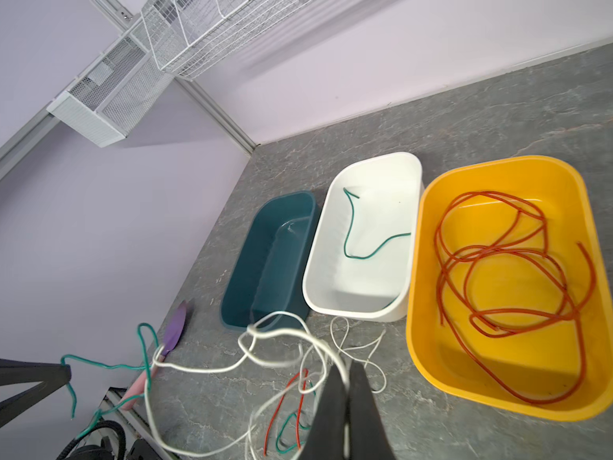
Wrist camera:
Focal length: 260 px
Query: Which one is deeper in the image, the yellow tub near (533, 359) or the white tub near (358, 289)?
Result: white tub
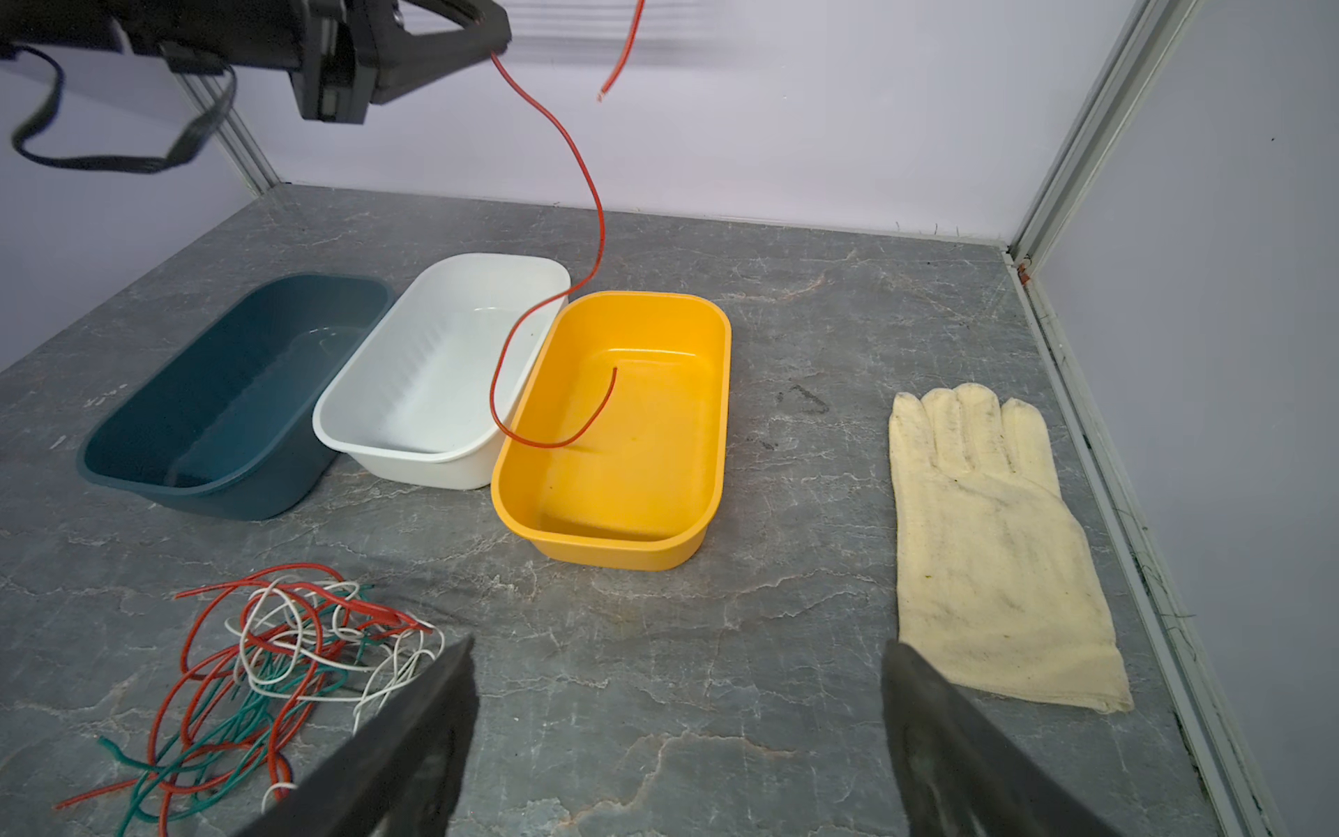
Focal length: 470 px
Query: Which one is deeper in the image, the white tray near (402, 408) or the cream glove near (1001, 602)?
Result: white tray
